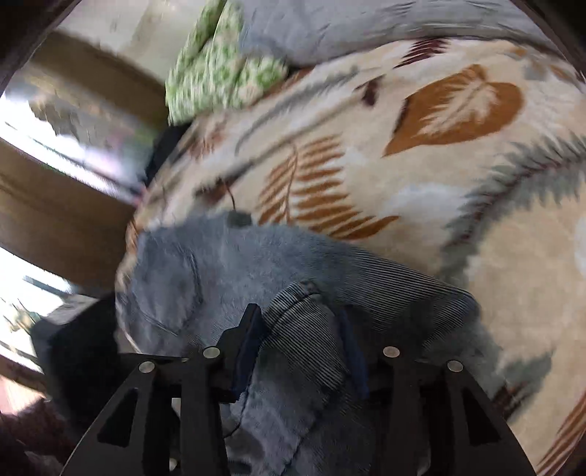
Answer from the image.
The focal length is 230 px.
- depth at the spot at (380,294): 12 cm
- nearer to lens (the spot at (435,156) / the pants at (303,329)): the pants at (303,329)
- the spot at (405,84) distance to camera: 17 cm
- the pants at (303,329) ↔ the spot at (405,84) distance: 26 cm
- the spot at (459,204) z distance from camera: 12 cm
- range to the spot at (214,228): 23 cm
- the spot at (247,252) camera range: 19 cm
